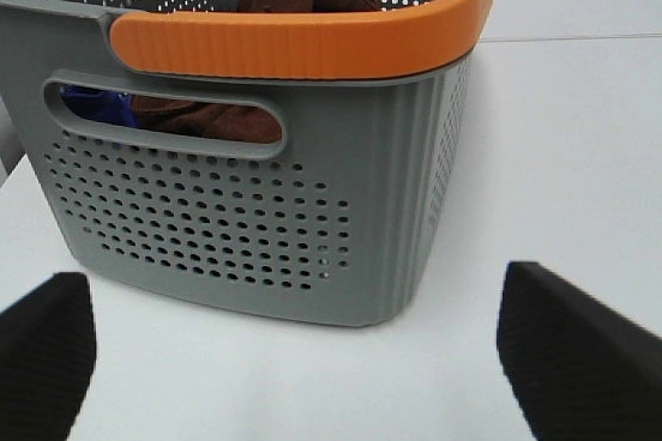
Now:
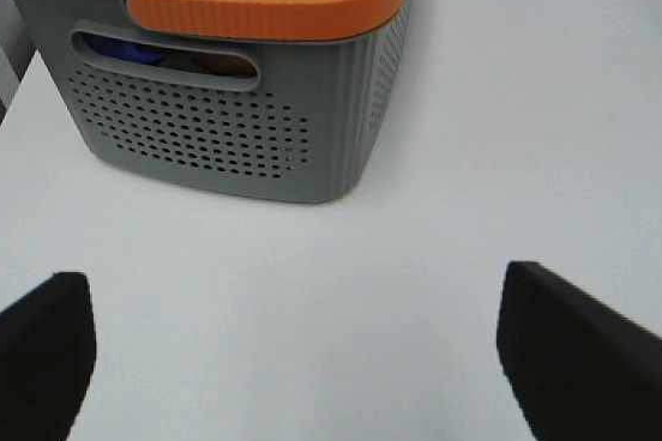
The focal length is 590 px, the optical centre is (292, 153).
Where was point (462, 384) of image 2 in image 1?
out of view
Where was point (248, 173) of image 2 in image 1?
[268, 282]
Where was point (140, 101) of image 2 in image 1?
[131, 181]
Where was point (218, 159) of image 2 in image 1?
[229, 263]
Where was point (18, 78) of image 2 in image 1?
[7, 173]
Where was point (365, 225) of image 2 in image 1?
[427, 360]
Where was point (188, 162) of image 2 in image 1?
[190, 267]
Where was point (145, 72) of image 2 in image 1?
[137, 138]
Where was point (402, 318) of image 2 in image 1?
out of view
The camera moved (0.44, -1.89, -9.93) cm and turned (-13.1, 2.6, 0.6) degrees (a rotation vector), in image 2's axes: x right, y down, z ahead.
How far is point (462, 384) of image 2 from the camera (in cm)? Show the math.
Match in image 1: out of view, so can't triangulate
Depth: about 35.9 cm
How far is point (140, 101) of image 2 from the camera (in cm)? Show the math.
Match in image 1: (131, 181)
Lens distortion: small
With the camera's turn undone = (131, 181) rotated by (13.1, -2.6, -0.6) degrees = (99, 46)
Disparity in y = 46 - 101 = -55 px
Pixels from centre = 46 - 153 = -107 px
Depth = (focal length * move down - pixels from centre * move ahead) / disparity = (590 * (-1.89) - (-107) * (-9.93)) / (-55) = (-1115.1 - 1062.51) / (-55) = -2177.61 / (-55) = 39.6 cm
